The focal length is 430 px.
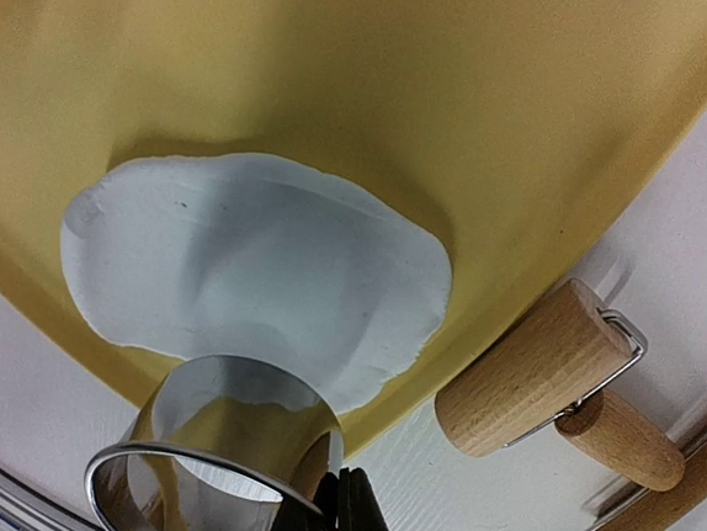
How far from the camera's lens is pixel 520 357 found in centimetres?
11.4

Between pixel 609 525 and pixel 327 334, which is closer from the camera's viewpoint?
pixel 327 334

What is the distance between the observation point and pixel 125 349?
0.495 ft

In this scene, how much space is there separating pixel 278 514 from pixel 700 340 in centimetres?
17.8

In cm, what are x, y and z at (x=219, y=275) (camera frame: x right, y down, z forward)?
(-4.2, 0.3, 12.8)

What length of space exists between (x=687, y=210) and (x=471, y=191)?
3.35 inches

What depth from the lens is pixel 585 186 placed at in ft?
0.39

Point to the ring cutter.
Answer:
[216,467]

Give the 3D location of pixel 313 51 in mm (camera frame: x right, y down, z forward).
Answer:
(-11, -61, 109)

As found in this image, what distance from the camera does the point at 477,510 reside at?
0.18 meters

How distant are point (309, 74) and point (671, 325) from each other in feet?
0.53

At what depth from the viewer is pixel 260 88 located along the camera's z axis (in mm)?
114

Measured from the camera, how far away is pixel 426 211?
4.94 inches

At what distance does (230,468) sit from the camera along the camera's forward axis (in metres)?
0.07

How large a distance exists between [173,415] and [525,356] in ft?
0.31

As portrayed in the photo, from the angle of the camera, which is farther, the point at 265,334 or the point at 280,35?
the point at 265,334

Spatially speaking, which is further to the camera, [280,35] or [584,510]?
[584,510]

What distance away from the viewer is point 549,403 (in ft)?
0.36
